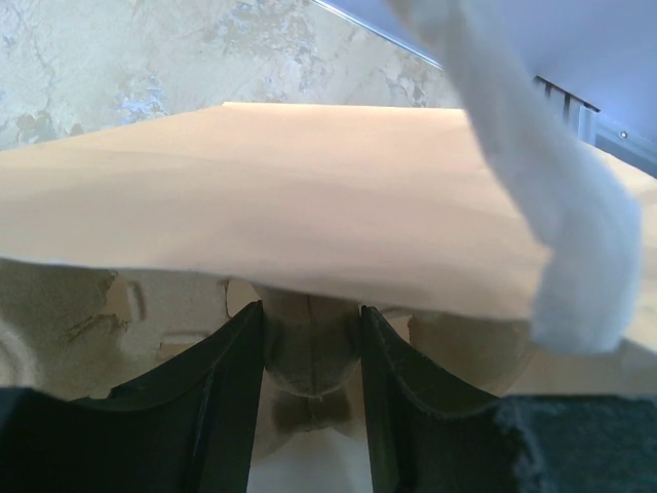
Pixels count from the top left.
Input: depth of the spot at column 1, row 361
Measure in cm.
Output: Roughly 12.5 cm.
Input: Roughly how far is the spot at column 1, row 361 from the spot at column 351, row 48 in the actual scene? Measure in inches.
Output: About 17.1 in.
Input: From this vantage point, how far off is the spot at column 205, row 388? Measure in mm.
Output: Looks like 77 mm.
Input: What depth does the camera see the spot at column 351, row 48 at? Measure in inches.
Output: 17.6 in from the camera.
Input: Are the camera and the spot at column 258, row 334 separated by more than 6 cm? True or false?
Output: True
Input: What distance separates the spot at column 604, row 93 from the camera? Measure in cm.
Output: About 50.0 cm from the camera.
